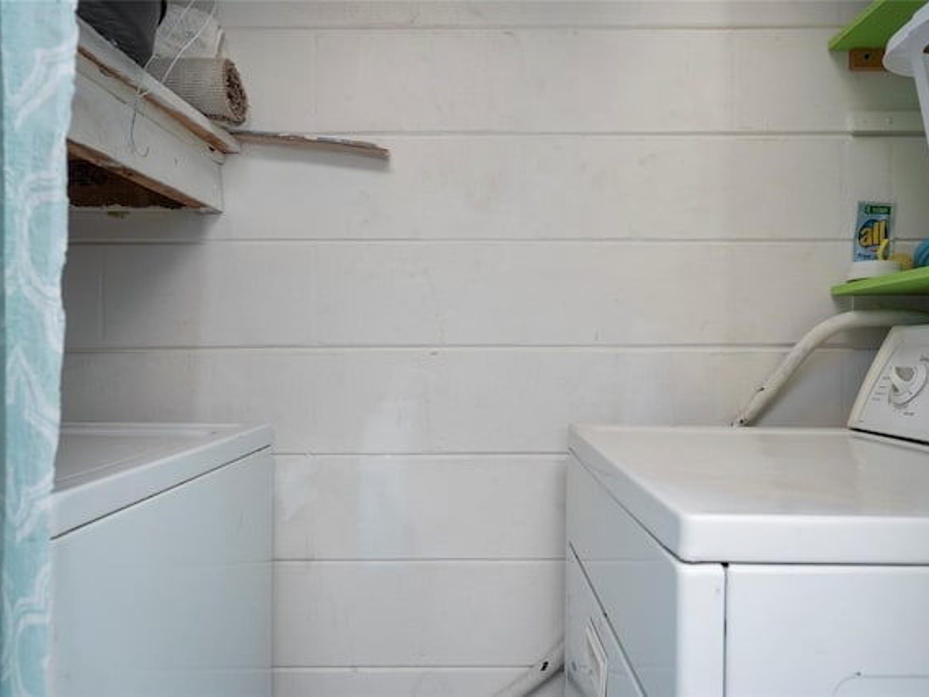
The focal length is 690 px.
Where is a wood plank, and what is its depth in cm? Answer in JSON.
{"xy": [146, 89], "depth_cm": 103.1}
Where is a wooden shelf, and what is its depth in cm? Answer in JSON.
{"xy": [138, 138], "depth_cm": 106.8}
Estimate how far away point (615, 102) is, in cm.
138.8
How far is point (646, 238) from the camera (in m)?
1.393
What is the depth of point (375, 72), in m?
1.384
